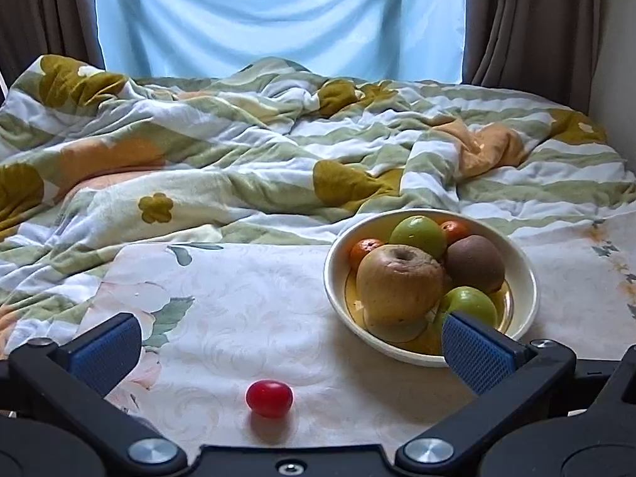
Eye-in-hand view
If you number the objects in this photo along a horizontal line so that the cherry tomato at pixel [268, 398] gets a larger number than the kiwi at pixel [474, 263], do you start counting from the right or left?
Answer:
Right.
If the kiwi slides right in the image, does the sideways gap between it and the cherry tomato at pixel [268, 398] get smaller?
Answer:
No.
